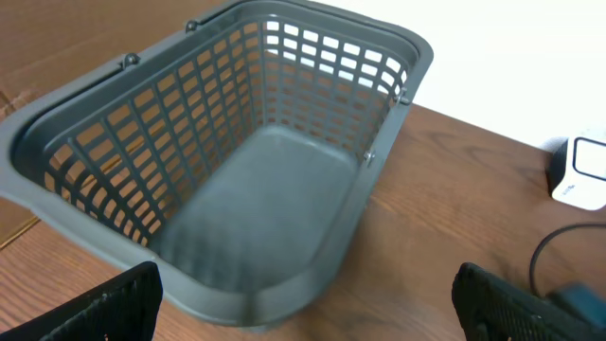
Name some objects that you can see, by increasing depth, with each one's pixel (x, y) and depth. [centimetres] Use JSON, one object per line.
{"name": "cardboard box", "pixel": [47, 44], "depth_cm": 42.4}
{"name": "white and black device", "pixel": [577, 170], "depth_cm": 56.3}
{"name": "gray plastic basket", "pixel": [241, 153], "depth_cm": 59.7}

